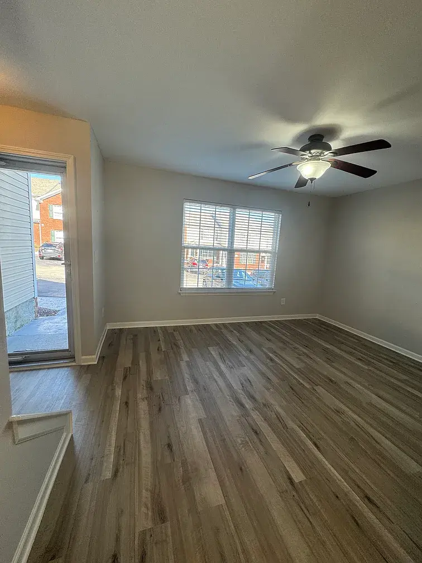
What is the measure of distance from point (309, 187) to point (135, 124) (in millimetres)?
3054

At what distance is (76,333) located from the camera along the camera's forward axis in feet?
7.92

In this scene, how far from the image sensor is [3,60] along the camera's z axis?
1.40 meters

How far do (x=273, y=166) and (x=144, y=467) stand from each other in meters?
3.44

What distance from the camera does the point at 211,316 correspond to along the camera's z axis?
4.03 m

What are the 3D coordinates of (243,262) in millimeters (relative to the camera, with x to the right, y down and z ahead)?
(614, -368, 4113)

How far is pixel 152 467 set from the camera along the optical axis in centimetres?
135

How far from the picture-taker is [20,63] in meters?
1.42

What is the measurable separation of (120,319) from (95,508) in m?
2.64

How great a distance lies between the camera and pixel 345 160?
266cm

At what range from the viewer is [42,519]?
107 cm

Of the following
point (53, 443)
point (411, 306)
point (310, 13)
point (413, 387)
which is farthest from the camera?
point (411, 306)

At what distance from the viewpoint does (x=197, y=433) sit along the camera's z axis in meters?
1.64

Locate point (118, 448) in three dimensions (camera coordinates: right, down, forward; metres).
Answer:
(-0.63, 1.14, 1.47)

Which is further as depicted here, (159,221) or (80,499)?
(159,221)

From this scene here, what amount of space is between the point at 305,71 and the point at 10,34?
1.74 meters

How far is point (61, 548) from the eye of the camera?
0.97 meters

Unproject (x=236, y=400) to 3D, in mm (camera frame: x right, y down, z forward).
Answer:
(239, 1120, 2020)

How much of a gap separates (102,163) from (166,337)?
2640 millimetres

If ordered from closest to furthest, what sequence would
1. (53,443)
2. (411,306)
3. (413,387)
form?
(53,443) < (413,387) < (411,306)

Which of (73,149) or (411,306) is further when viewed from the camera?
(411,306)

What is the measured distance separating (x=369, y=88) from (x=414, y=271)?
9.37 feet

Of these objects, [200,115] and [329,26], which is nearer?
[329,26]
